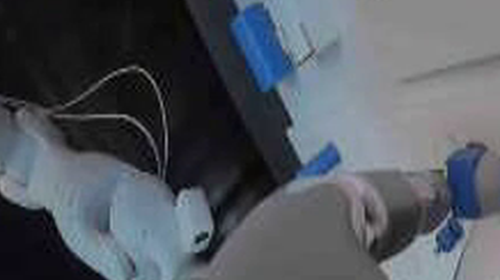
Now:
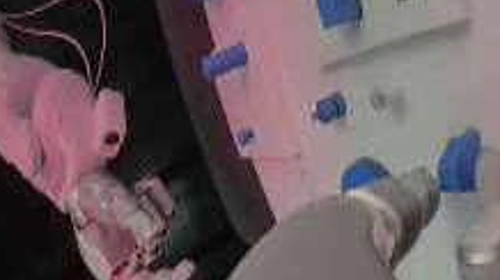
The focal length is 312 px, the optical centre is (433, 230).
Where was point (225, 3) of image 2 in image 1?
[303, 93]
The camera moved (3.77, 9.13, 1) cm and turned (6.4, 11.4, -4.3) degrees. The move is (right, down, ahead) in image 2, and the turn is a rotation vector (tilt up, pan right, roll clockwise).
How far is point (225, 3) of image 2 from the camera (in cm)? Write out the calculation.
Match in image 1: (303, 93)
Lens distortion: too large to triangulate
Depth ≈ 22.6 cm
